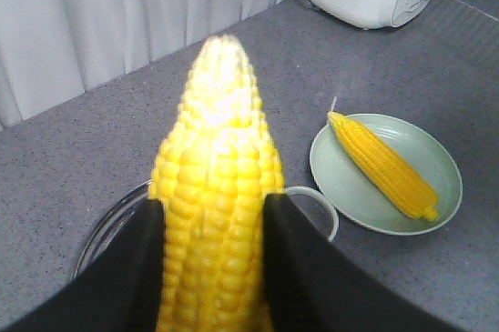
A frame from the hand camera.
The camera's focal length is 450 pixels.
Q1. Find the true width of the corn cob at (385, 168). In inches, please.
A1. 1.9 inches

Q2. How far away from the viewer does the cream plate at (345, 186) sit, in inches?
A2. 23.8 inches

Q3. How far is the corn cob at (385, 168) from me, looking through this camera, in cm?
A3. 57.9 centimeters

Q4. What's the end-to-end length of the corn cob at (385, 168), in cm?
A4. 19.2 centimeters

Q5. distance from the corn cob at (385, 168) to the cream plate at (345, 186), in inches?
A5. 2.3 inches

